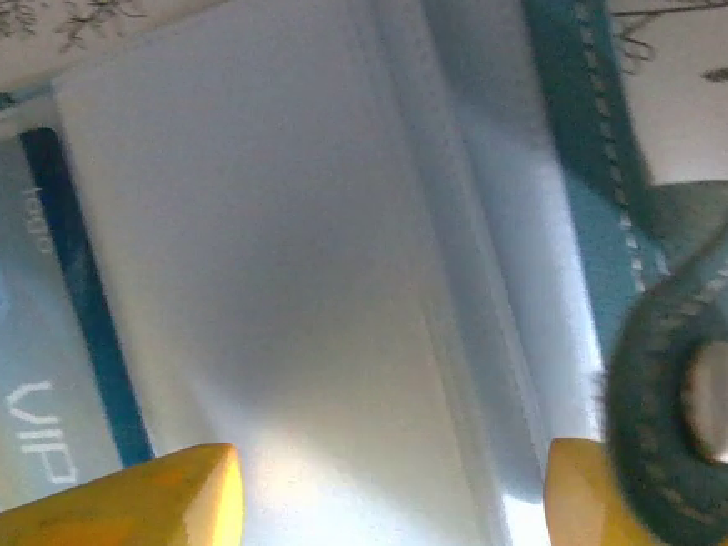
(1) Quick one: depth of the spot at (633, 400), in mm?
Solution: Approximately 50mm.
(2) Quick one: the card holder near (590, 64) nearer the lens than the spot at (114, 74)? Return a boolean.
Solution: True
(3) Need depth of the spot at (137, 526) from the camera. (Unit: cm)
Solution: Its depth is about 7.2cm.
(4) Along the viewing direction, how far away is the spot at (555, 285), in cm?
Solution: That's 8.6cm.
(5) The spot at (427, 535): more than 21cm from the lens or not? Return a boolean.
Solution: False
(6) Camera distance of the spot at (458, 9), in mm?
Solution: The depth is 83mm.
